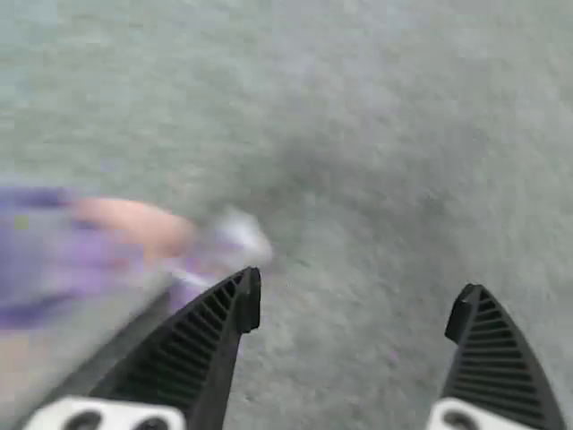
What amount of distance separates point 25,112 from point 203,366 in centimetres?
27.4

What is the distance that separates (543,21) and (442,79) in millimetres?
107

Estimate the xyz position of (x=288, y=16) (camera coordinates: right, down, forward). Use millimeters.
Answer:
(-5, -153, 312)

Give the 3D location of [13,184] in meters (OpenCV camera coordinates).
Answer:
(-0.186, -0.020, 0.267)

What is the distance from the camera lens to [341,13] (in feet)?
1.039

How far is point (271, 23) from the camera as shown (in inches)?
12.20

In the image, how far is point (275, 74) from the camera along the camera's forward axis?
300 mm

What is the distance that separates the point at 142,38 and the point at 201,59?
0.151 ft

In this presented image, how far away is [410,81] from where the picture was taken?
0.307m

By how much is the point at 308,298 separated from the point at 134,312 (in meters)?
0.110

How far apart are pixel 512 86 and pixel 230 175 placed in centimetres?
22.7

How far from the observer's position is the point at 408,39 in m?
0.315

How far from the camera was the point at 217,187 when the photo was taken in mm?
277

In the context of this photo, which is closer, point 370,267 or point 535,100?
point 370,267

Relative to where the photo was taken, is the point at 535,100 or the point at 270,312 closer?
the point at 270,312

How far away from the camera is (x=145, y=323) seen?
254 mm

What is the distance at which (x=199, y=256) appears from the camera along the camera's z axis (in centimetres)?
26.5

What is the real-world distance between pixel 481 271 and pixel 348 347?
105 mm

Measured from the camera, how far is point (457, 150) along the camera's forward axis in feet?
0.974

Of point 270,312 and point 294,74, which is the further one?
point 294,74

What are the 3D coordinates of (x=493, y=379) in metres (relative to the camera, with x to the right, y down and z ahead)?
(0.040, 0.033, 0.082)
